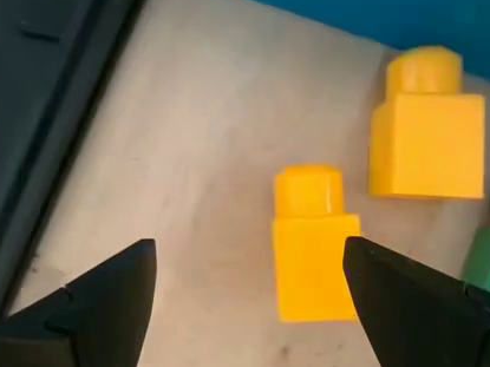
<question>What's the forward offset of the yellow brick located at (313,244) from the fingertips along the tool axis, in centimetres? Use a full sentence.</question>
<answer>The approach depth from the fingertips to the yellow brick located at (313,244) is about 2.4 centimetres.</answer>
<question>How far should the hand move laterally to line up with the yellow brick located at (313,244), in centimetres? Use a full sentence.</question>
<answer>With respect to the gripper tips, the lateral displacement of the yellow brick located at (313,244) is 2.5 centimetres right.</answer>
